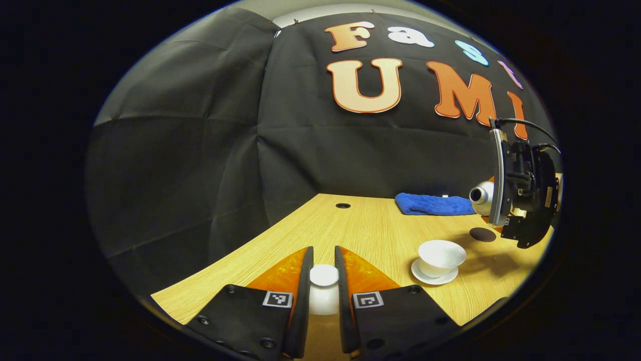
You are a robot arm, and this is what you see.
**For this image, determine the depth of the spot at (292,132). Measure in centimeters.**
67.9cm

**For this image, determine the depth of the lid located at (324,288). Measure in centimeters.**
8.4cm

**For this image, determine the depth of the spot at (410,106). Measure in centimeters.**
50.4cm

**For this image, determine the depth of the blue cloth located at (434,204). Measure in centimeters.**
47.9cm

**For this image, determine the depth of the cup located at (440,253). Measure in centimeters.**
18.0cm

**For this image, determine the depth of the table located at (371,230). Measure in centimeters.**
39.5cm

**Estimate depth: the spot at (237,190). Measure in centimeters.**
58.5cm

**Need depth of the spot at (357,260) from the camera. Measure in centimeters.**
11.3cm

